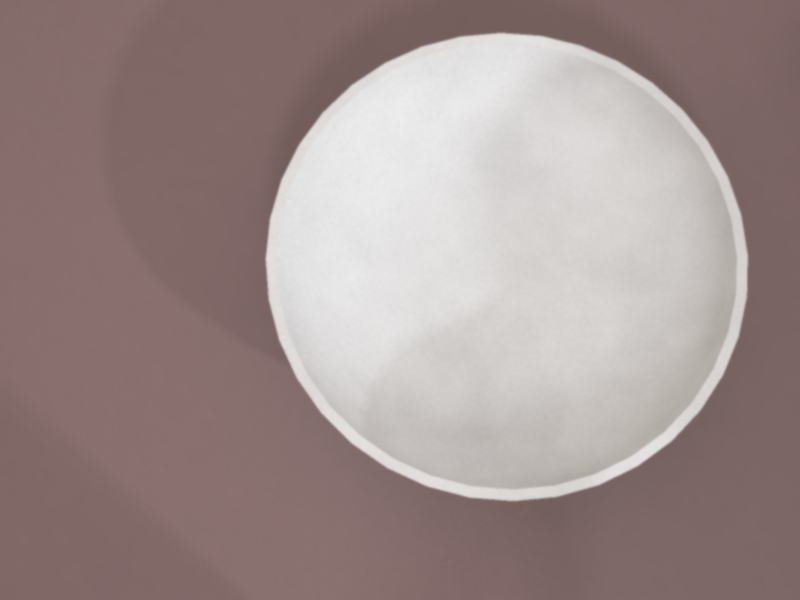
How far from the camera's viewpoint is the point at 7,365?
382 mm

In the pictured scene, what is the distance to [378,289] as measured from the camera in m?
0.38

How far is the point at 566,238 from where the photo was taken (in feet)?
1.27

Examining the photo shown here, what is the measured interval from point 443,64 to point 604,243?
0.246 feet

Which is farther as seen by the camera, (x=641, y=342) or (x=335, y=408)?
(x=641, y=342)

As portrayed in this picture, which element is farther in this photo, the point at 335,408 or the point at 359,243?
the point at 359,243

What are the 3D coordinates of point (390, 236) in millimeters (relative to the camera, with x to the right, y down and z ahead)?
(-3, -20, 386)

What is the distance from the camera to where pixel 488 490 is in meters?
0.34

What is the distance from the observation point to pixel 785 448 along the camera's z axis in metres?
0.38

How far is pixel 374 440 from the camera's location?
0.35 m

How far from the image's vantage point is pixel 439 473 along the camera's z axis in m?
0.35

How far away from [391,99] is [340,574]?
14.4 cm

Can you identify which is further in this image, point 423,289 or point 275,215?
point 423,289

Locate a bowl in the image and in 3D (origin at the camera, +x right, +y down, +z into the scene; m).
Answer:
(507,267), at (0.033, -0.010, 0.384)

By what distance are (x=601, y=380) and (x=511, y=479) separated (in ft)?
0.15

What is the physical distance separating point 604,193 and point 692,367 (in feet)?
0.21

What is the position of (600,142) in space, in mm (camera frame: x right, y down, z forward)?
(62, -49, 383)

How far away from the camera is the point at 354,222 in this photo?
1.252 ft
